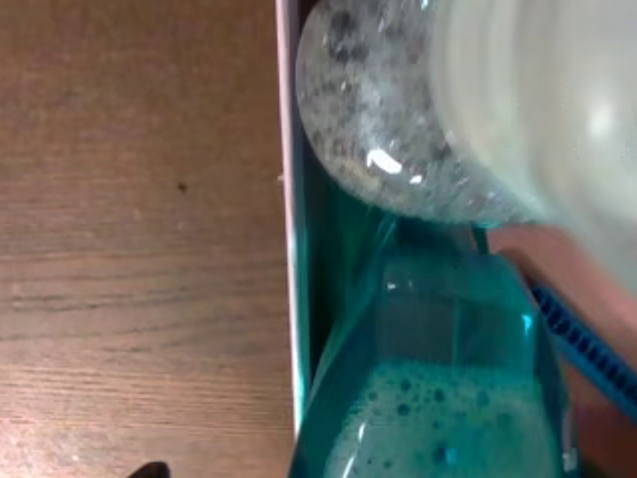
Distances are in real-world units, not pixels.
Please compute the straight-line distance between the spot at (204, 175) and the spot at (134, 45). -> 4.4 cm
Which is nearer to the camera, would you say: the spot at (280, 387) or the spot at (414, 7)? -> The spot at (414, 7)
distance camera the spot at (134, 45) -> 20.6 cm
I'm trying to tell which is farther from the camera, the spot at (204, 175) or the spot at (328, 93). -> The spot at (204, 175)
